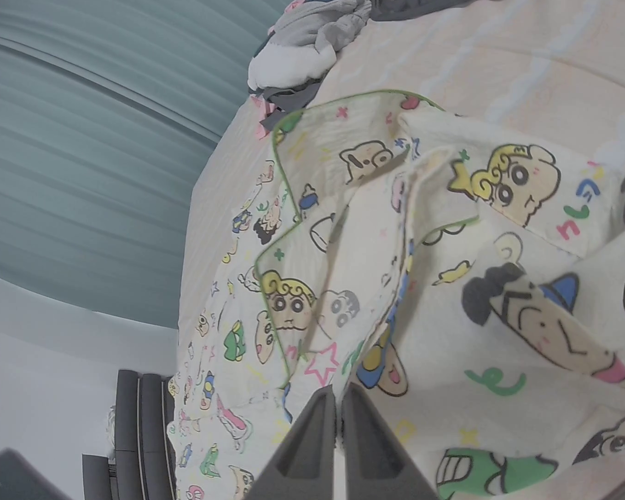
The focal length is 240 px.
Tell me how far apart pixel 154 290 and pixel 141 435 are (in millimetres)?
1060

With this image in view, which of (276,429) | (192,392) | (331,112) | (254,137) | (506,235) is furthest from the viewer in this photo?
(254,137)

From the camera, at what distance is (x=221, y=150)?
2.993 ft

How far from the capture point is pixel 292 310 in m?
0.164

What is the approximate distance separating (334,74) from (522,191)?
1.144ft

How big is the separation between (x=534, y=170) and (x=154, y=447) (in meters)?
1.968

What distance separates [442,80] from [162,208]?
1.669 metres

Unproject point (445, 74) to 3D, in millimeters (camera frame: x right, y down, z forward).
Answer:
(110, -153, 159)

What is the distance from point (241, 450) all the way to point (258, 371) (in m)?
0.079

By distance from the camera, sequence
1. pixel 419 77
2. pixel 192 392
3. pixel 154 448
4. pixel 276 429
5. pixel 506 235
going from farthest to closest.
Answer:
1. pixel 154 448
2. pixel 192 392
3. pixel 419 77
4. pixel 276 429
5. pixel 506 235

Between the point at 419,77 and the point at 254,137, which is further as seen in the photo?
the point at 254,137

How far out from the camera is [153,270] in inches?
63.75

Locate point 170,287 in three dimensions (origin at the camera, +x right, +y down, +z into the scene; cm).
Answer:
(-115.1, 28.5, 175.7)

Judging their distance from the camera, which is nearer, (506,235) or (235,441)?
(506,235)

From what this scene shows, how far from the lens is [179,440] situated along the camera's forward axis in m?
0.305

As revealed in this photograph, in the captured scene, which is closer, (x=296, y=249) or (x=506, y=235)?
(x=506, y=235)

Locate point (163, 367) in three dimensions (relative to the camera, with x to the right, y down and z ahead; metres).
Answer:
(-1.210, 0.918, 1.614)

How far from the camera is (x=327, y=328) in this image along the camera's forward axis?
0.544ft

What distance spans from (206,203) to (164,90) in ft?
2.952

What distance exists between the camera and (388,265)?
0.144 m

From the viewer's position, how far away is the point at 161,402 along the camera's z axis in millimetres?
1346

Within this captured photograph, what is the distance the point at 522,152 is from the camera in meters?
0.077

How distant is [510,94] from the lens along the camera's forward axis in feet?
0.358
